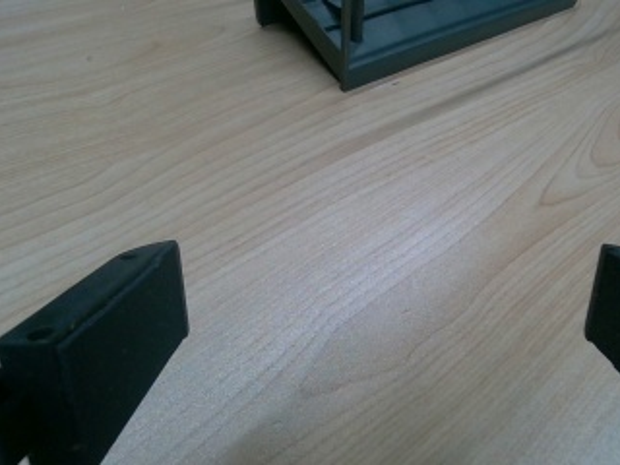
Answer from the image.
I'd like the distance from the camera to the spot at pixel (24, 256).

16.0 cm

How far is the spot at pixel (448, 405) from where the picture was taken?

12.3 cm

Checking: how far is the spot at pixel (547, 297) from my camera right now?

14.5 cm

the spot at pixel (326, 345) vs the spot at pixel (169, 341), which is further away

the spot at pixel (326, 345)

Need depth of the spot at pixel (285, 423) from the camera.

12.2 cm

